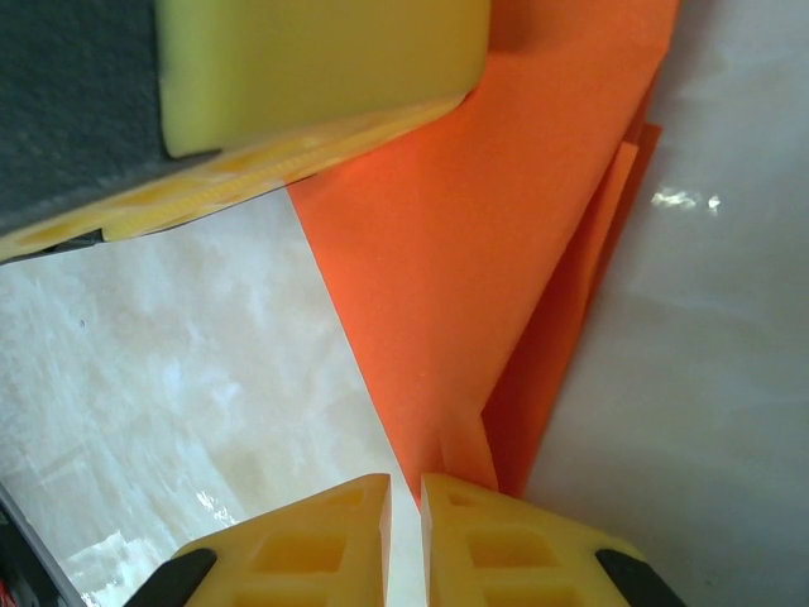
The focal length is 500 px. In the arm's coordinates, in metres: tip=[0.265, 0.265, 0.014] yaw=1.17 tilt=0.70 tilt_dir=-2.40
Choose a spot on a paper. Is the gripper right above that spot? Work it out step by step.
Paper: at (493, 253)
Where the gripper would land: (419, 488)
Error right in the picture ≈ 0.015 m
Error up in the picture ≈ 0.047 m
Picture right, in the arm's axes = (cos(yaw), sin(yaw)) = (cos(1.17), sin(1.17)) = (0.390, 0.921)
Picture up, in the arm's axes = (-sin(yaw), cos(yaw)) = (-0.921, 0.390)
Move = error right × picture right + error up × picture up = 0.015 × (0.390, 0.921) + 0.047 × (-0.921, 0.390) = (-0.037, 0.032) m
Goal = tip + move = (0.265, 0.265) + (-0.037, 0.032) = (0.228, 0.297) m
Distance to move = √((-0.037)² + 0.032²) = 0.049 m
Lined up (within 0.02 m)? 0.049 ≥ 0.02, so no
